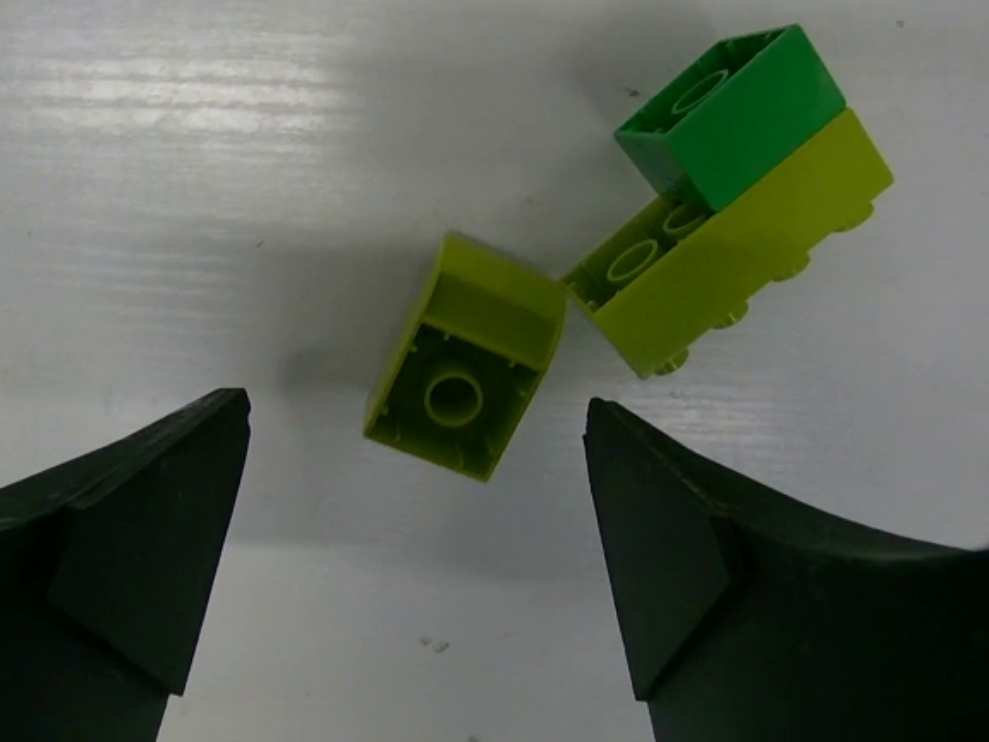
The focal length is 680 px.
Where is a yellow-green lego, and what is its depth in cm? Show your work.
Position in the image: (677, 273)
Opposite edges: (604, 333), (863, 128)
Size in pixels = √((863 - 604)² + (333 - 128)²) = 330 px
Real size ≈ 6.3 cm
Depth = focal length · real size / size in pixels = 680 · 6.3 / 330 = 13.0 cm
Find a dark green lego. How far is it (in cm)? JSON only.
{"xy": [758, 97], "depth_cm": 12.7}
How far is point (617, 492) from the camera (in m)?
0.122
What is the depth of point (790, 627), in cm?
6.2
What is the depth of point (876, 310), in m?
0.174
